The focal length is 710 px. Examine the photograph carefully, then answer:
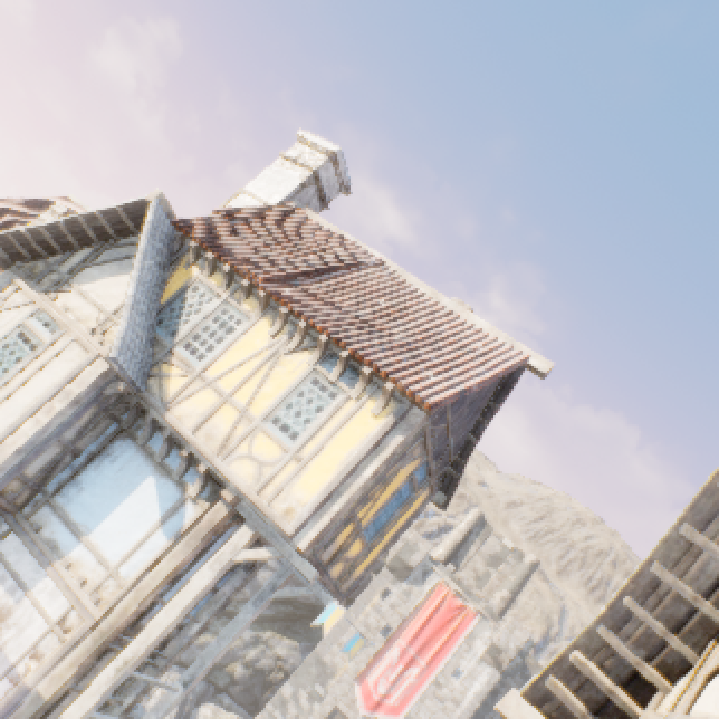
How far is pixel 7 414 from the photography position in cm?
1243

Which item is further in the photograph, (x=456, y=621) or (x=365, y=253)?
(x=456, y=621)

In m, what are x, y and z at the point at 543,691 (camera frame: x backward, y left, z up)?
(-6.83, -1.69, -3.07)

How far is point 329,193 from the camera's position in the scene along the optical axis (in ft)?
60.2

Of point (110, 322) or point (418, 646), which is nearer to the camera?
point (110, 322)

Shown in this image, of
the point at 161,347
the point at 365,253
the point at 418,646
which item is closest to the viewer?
the point at 161,347

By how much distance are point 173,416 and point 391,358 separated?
4.00m

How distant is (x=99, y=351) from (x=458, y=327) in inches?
279

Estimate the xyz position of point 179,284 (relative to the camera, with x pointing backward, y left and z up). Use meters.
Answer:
(-14.03, 3.61, 1.51)

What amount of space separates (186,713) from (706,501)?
42.5 meters

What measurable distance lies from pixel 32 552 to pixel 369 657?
114 ft

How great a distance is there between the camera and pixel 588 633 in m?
6.53

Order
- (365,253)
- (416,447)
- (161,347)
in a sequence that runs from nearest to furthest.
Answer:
(416,447) < (161,347) < (365,253)

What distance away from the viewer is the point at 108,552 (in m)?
12.1

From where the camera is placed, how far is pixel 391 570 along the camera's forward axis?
4512 centimetres

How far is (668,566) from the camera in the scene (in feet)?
20.3

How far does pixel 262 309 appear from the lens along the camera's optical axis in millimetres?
13311

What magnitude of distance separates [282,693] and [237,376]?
35408mm

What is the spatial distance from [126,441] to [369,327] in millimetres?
5002

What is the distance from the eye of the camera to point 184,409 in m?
12.6

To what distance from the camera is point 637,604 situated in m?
6.30

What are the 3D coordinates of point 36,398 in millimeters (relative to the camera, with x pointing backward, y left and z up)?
(-12495, 5769, -682)

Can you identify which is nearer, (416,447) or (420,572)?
(416,447)
